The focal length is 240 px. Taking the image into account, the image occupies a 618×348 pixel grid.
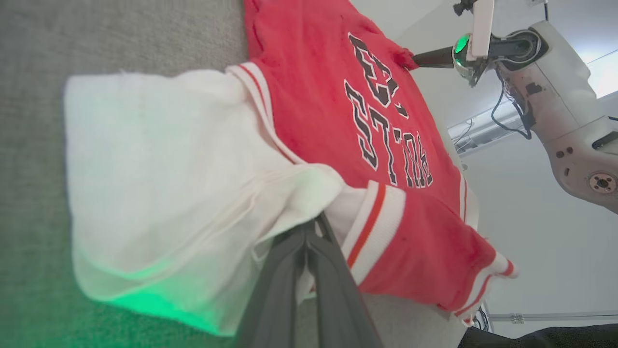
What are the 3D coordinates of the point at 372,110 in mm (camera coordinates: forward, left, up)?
(197, -54, 47)

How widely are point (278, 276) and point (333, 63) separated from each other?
0.483 ft

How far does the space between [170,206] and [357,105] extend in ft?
0.481

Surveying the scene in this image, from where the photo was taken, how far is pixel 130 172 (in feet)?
0.216

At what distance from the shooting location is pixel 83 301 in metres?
0.057

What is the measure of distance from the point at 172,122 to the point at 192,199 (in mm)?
26

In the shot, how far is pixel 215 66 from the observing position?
0.327 feet

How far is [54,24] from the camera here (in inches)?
2.55

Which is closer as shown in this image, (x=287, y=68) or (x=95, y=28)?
(x=95, y=28)

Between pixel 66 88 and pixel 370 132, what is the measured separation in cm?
16.5

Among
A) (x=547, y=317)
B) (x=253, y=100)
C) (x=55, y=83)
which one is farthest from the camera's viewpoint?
(x=547, y=317)

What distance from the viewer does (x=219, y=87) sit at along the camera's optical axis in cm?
9.0

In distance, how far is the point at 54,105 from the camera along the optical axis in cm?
6.1

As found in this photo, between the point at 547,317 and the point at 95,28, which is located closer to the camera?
the point at 95,28

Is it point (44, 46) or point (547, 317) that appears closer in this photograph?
point (44, 46)

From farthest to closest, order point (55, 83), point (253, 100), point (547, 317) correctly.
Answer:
point (547, 317), point (253, 100), point (55, 83)

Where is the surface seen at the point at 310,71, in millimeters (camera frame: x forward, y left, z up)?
(143, -2, 57)

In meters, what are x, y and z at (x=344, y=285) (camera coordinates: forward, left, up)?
(0.059, -0.009, -0.030)

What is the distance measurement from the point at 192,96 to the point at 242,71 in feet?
0.093

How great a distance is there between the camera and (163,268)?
6.3 centimetres

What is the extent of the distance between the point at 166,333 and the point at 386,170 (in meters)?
0.163

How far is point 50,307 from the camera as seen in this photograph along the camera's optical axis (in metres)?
0.052

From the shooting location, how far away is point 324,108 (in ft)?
0.462
